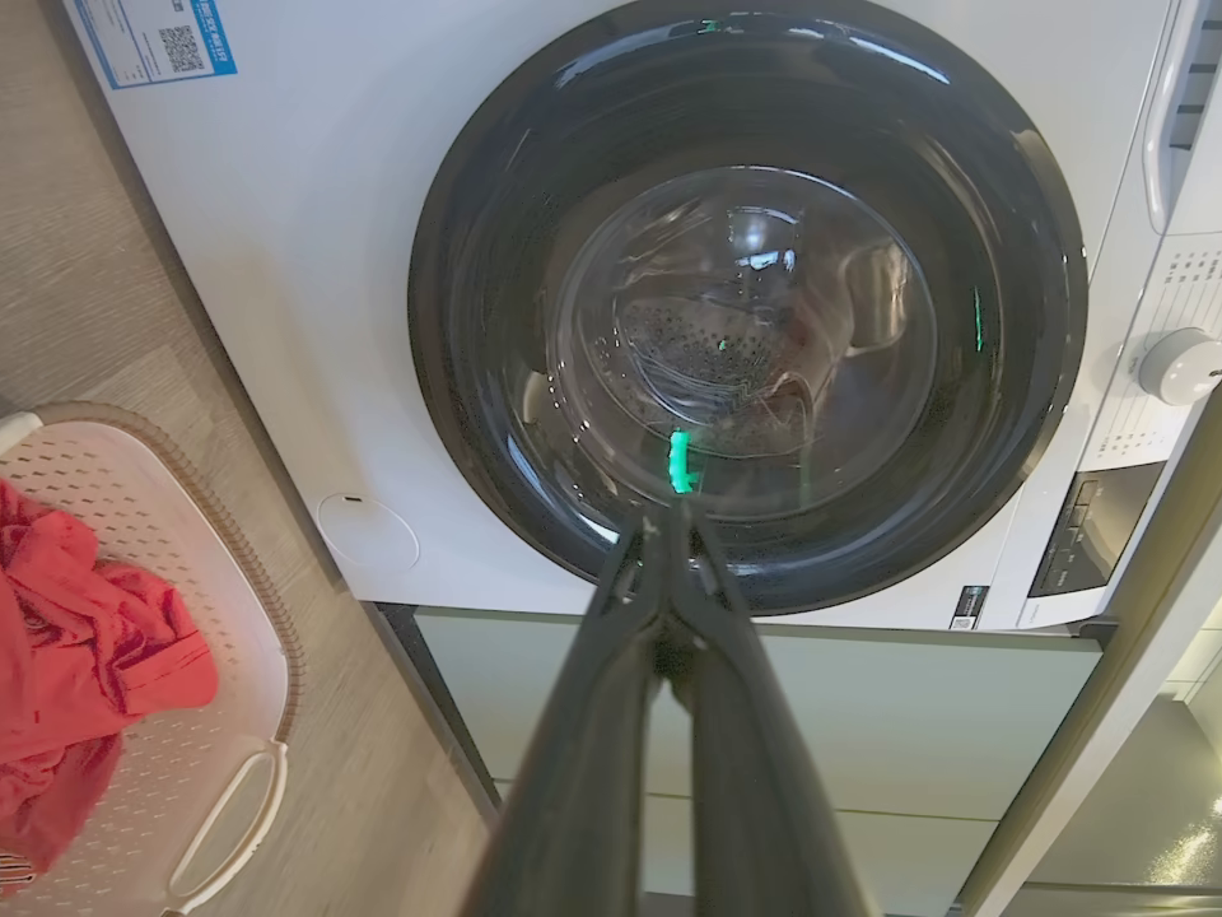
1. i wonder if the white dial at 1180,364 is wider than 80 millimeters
No
